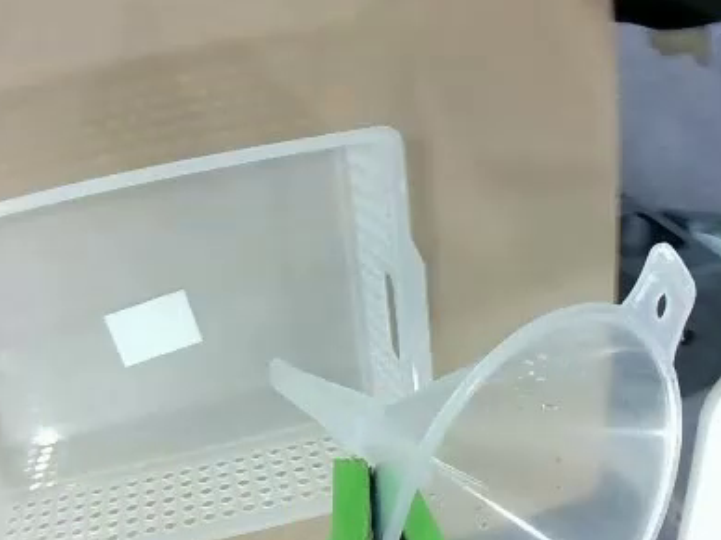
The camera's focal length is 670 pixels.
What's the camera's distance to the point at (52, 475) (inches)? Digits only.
15.6
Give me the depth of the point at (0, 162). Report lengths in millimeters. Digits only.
338
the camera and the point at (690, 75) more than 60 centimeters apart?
yes
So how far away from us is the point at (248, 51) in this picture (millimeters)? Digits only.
357
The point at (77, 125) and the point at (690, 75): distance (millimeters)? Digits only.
1503
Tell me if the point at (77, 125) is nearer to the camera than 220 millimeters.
no
